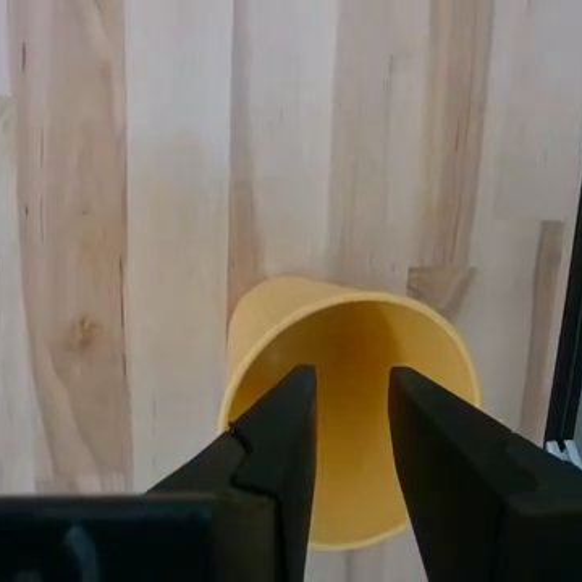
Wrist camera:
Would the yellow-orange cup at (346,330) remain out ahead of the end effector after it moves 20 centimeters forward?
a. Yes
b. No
b
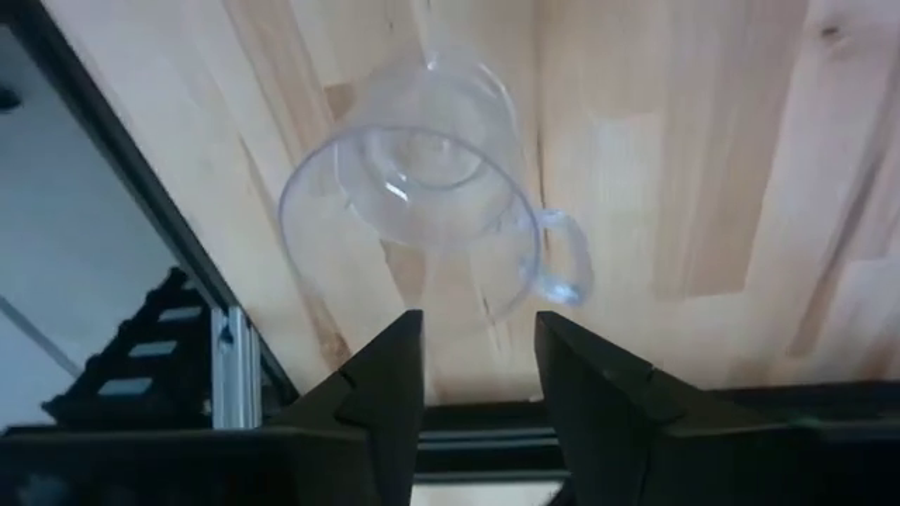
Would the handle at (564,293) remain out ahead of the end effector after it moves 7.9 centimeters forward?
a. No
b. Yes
b
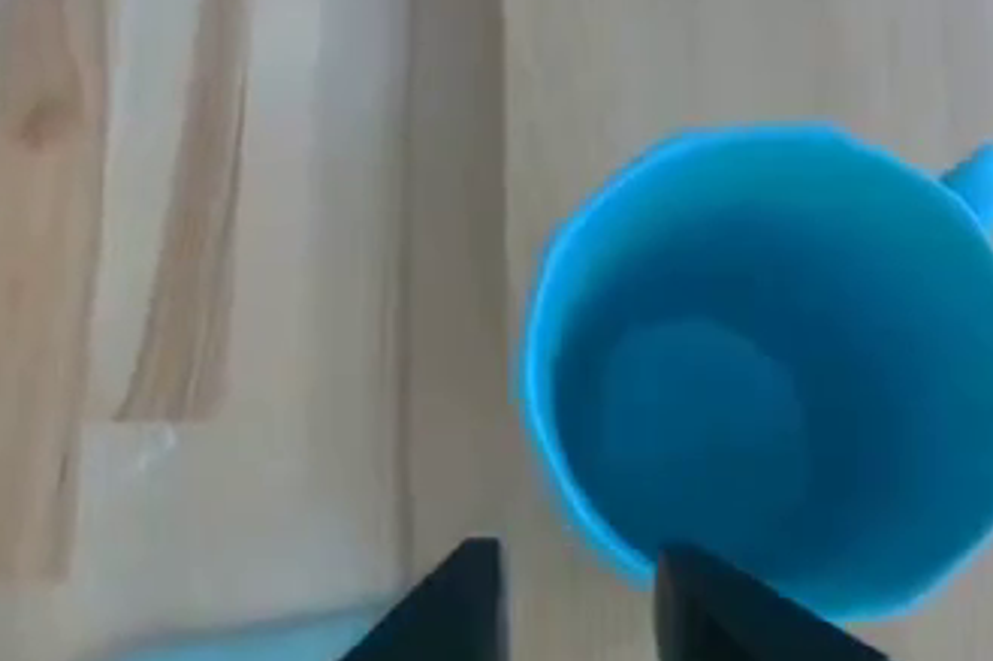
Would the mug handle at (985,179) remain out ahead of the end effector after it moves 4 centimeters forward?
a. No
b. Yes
b
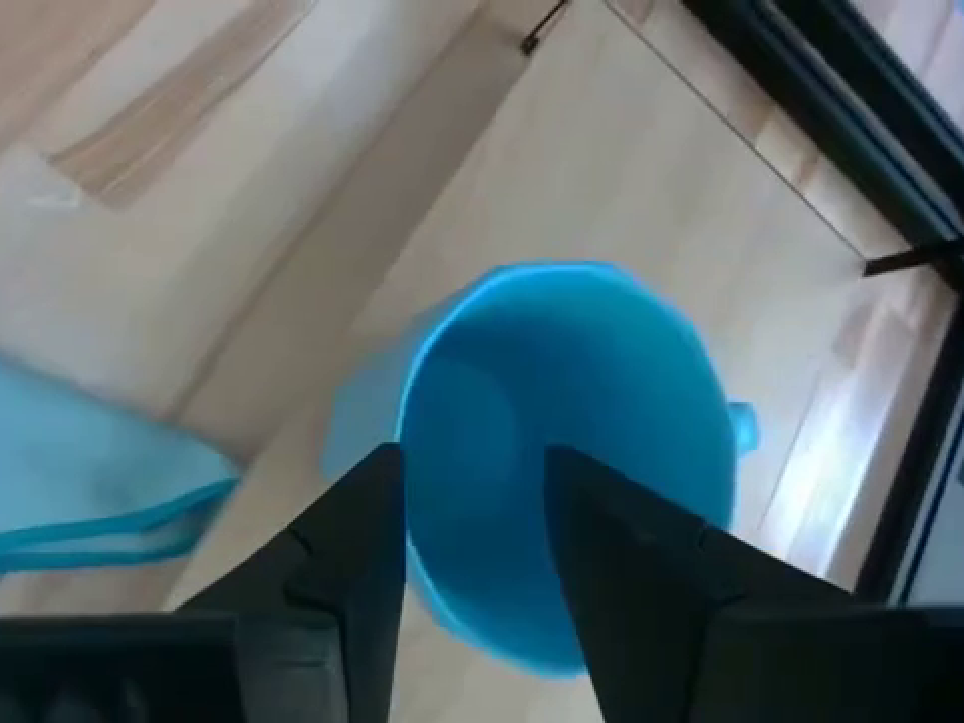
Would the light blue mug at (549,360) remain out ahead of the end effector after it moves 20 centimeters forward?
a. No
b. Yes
a
